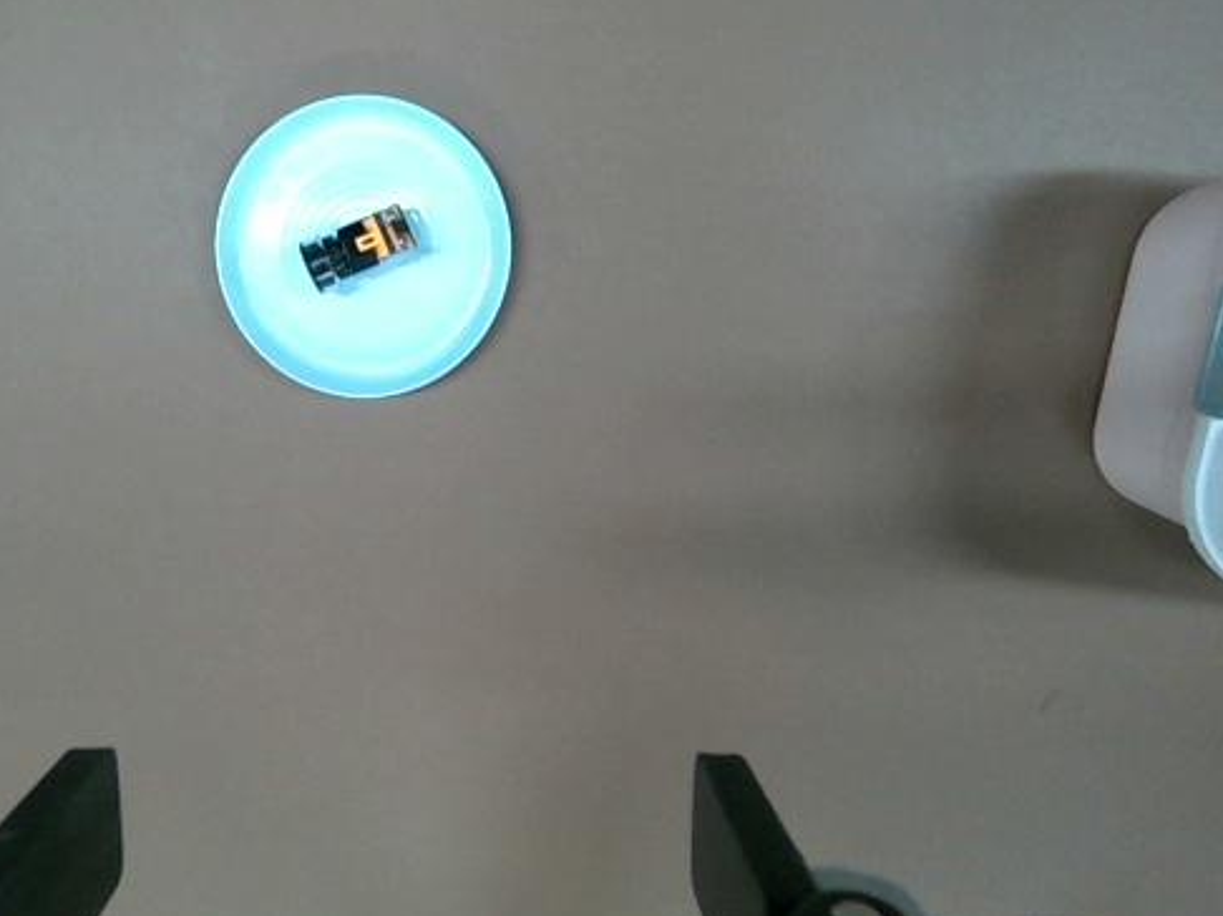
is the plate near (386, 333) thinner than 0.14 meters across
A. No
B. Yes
A.
